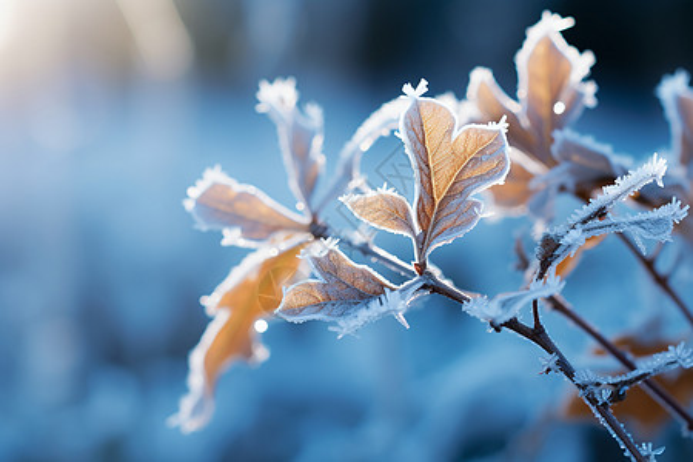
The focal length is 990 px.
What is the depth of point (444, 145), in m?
0.148
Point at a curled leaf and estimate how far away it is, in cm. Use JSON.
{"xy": [535, 102], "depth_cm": 18.8}
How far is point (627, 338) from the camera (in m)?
0.246
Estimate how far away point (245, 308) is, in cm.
19.3
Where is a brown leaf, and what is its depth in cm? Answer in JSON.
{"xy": [236, 324], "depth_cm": 19.4}
